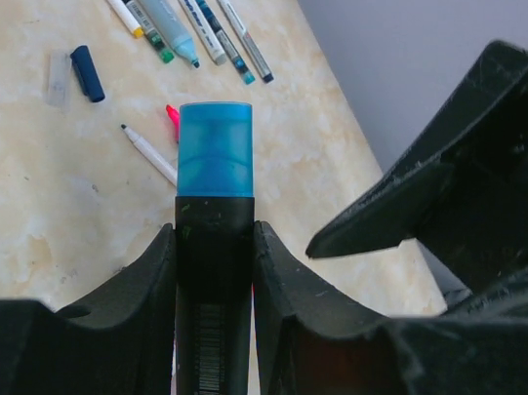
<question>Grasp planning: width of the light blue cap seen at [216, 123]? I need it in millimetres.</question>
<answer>That'd be about 25 mm.</answer>
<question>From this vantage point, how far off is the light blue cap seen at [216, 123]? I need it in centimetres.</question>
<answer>Somewhere near 14.2 cm.</answer>
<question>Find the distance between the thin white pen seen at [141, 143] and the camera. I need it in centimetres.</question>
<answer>Depth: 31.7 cm.</answer>
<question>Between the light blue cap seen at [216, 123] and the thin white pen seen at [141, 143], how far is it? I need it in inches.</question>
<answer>Straight line: 7.3 in.</answer>
